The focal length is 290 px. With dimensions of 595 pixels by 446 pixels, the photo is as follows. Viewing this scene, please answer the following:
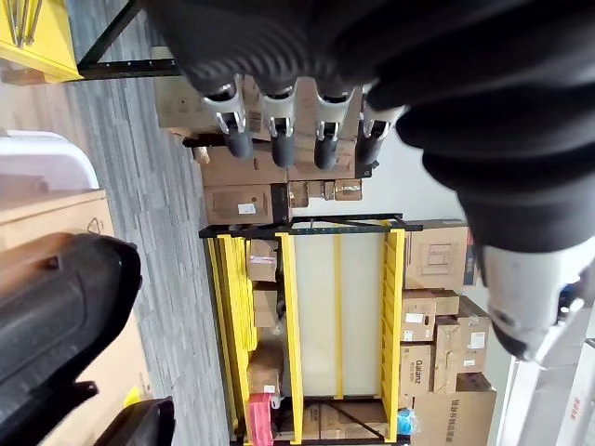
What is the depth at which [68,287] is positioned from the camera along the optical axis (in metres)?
0.230

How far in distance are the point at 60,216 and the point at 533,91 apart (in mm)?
365

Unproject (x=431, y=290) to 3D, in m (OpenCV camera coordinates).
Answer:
(0.856, 0.332, 1.924)

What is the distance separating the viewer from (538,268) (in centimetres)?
14.9

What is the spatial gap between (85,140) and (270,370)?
1.722m

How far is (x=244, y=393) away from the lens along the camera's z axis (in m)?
2.022

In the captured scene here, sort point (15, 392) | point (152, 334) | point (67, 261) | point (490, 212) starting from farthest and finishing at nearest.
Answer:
point (152, 334) > point (67, 261) > point (15, 392) > point (490, 212)

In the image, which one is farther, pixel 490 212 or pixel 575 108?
pixel 490 212

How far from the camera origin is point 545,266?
0.147 metres

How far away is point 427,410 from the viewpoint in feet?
6.933

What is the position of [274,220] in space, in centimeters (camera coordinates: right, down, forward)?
(-18.0, -12.5, 177.4)

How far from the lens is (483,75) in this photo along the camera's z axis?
3.58 inches

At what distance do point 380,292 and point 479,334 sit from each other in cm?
69.2

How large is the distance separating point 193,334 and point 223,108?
1.698 meters

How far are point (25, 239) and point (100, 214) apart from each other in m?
0.099

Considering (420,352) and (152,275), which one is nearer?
(152,275)

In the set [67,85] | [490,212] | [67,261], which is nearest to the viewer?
[490,212]

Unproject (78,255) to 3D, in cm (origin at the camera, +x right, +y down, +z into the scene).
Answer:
(-19.1, 1.3, 24.4)

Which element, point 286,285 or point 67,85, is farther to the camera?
point 286,285

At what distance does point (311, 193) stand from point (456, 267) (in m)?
1.054

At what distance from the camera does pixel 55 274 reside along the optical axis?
222mm

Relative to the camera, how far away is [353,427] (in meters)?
2.262

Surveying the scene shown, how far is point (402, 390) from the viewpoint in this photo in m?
2.049
